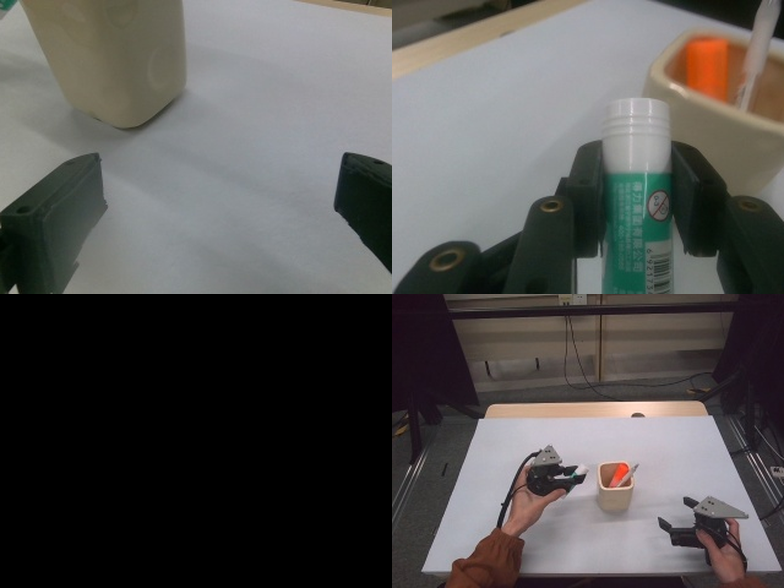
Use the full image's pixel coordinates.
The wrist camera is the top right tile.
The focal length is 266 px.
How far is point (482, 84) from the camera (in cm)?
28.6
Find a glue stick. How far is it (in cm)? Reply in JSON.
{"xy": [637, 182], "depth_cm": 7.9}
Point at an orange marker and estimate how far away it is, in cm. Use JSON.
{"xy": [707, 65], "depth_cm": 16.3}
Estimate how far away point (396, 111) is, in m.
0.249
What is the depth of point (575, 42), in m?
0.369
